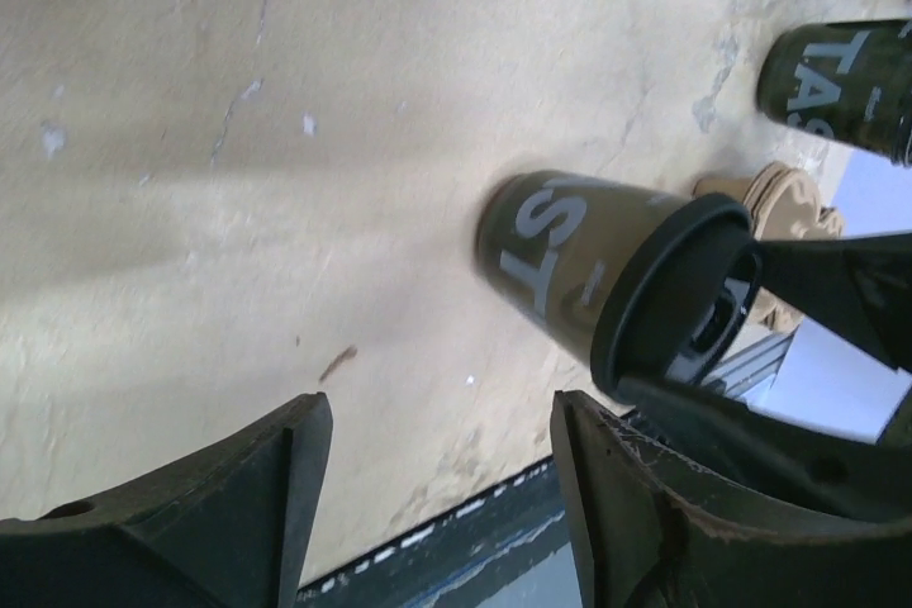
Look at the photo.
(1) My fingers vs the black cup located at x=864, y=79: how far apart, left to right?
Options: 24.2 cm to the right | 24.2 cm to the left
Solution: 24.2 cm to the right
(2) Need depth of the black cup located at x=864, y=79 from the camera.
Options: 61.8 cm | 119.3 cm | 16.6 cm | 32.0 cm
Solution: 32.0 cm
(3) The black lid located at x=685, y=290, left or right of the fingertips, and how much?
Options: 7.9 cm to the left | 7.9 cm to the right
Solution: 7.9 cm to the right
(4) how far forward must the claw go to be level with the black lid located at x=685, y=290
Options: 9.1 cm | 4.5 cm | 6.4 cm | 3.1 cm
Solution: 4.5 cm
